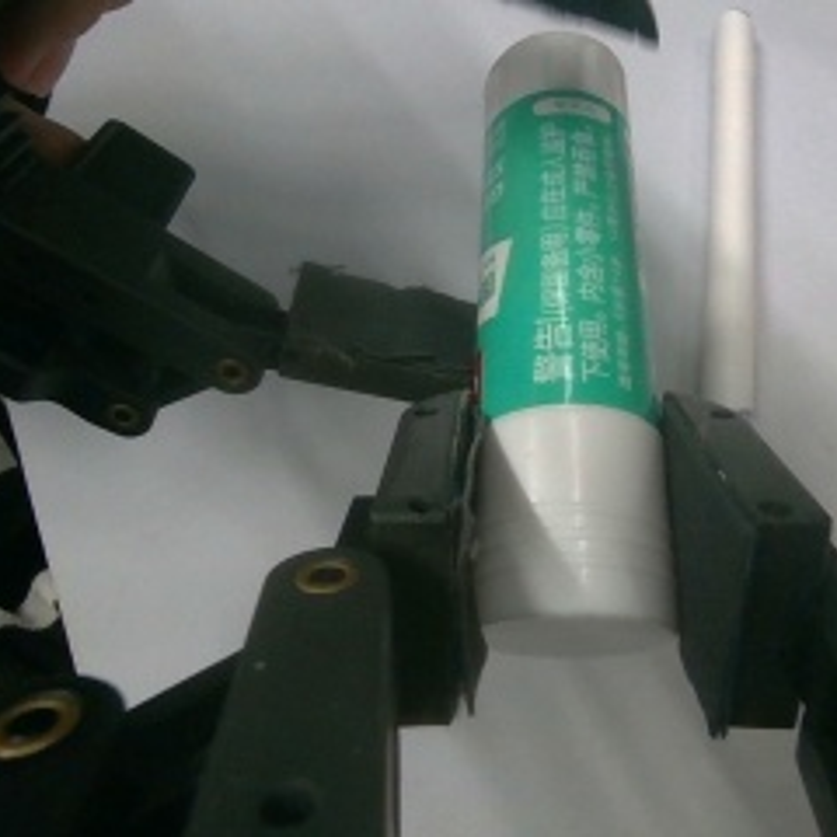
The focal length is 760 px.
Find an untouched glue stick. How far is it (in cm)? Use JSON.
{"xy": [570, 552], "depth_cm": 7.2}
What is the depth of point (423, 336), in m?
0.125
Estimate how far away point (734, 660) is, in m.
0.071
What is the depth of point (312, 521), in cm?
19.9
